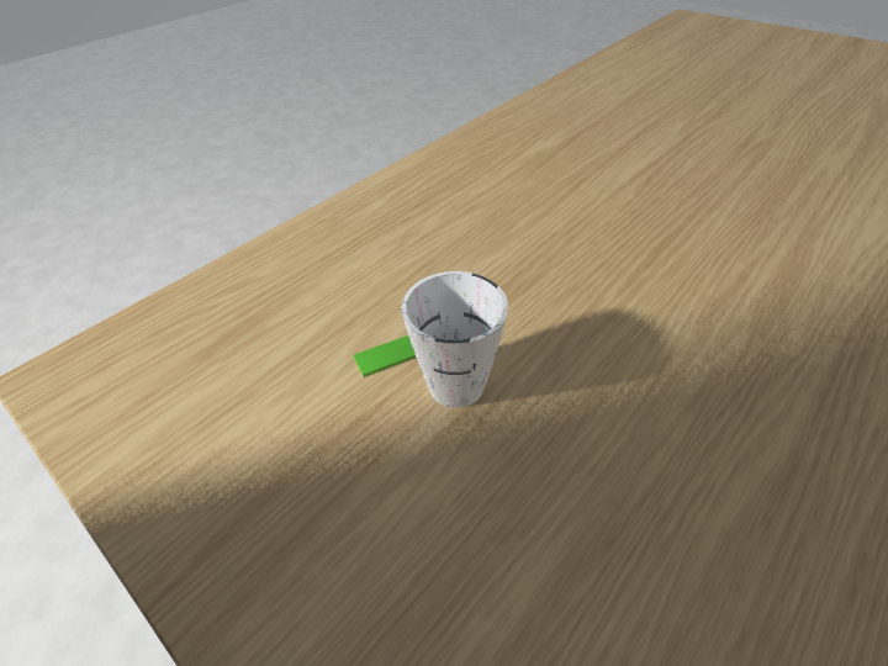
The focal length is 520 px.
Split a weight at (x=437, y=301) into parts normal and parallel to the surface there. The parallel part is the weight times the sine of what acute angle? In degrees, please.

82°

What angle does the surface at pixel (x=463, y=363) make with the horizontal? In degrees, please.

81°

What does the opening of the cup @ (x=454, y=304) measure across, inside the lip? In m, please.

0.062 m

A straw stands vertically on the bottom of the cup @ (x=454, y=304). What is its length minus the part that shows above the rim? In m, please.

0.078 m

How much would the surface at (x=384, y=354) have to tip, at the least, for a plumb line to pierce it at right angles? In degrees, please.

0°

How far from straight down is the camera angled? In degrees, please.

44°

